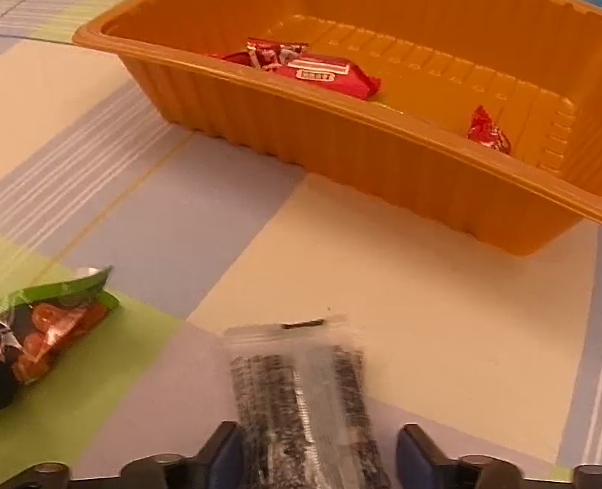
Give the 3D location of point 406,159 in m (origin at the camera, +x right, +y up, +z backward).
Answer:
(0.042, 0.034, -0.209)

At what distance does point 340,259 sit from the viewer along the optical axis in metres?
0.224

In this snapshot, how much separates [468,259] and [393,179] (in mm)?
48

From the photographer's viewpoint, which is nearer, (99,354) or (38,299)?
(38,299)

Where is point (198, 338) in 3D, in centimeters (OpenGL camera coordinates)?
(-3.8, -3.4, -19.5)

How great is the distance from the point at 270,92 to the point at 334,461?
0.454ft

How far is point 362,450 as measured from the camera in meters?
0.129

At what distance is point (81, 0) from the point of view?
0.440m

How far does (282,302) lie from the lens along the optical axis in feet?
0.681

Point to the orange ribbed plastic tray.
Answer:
(572, 214)

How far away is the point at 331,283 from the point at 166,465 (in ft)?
0.430

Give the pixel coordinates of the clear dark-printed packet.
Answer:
(314, 443)

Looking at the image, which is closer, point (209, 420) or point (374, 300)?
point (209, 420)

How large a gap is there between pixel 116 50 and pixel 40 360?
14.5 centimetres

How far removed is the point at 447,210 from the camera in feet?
0.743

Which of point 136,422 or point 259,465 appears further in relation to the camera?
point 136,422

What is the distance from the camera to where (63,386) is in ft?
0.582

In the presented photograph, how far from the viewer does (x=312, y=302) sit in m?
0.208

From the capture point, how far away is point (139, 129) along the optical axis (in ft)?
0.943
